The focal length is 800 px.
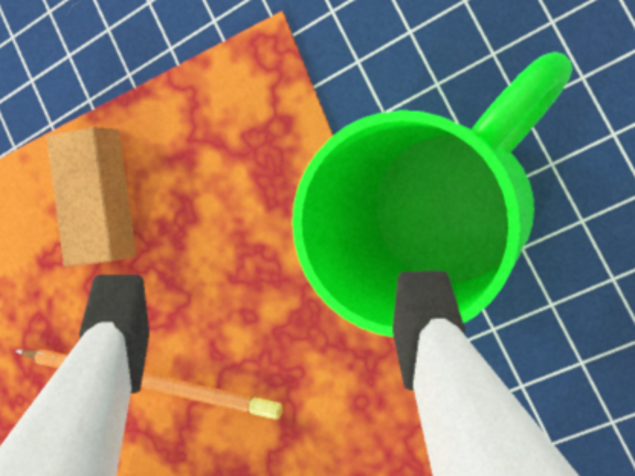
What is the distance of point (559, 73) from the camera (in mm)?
249

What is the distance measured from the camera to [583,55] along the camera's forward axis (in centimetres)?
32.3

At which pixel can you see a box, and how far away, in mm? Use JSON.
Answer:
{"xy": [90, 196], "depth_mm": 365}

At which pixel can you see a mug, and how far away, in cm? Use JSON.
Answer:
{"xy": [422, 202], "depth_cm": 34.3}

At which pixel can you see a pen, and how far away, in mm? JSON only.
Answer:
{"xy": [180, 388], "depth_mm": 378}

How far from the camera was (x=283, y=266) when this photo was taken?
365 mm

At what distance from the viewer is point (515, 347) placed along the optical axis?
0.341m

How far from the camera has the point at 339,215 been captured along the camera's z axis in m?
0.291

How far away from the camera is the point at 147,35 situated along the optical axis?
378 mm

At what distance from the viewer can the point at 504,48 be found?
33.2 cm

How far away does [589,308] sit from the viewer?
13.03 inches
